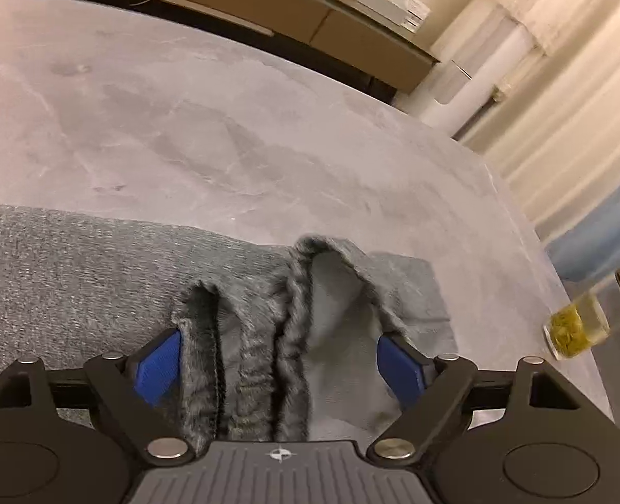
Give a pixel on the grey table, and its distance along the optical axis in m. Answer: (131, 107), 0.25 m
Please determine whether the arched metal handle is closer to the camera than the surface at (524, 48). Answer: Not found
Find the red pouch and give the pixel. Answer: Can't see any red pouch
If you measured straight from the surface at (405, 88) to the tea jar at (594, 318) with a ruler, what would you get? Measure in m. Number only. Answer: 1.63
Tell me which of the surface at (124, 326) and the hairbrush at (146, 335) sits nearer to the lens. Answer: Not in frame
